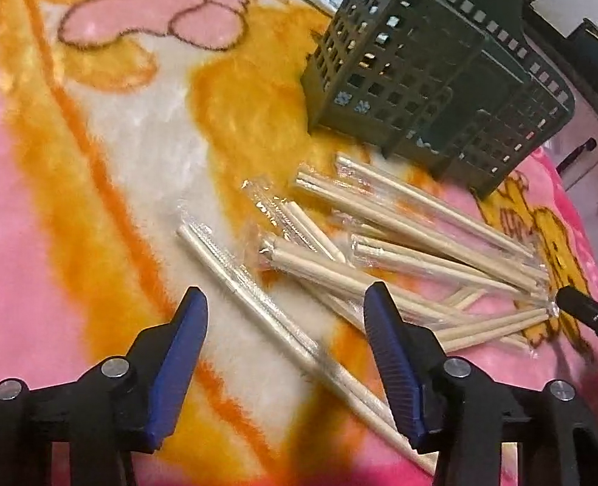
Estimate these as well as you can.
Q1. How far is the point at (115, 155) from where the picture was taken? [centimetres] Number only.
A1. 14.5

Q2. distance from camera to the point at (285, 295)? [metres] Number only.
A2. 0.151

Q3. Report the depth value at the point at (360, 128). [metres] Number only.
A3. 0.227

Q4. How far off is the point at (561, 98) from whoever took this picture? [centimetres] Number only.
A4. 21.8

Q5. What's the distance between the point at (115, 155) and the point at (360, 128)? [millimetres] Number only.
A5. 149

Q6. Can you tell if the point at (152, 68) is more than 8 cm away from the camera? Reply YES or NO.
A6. YES.

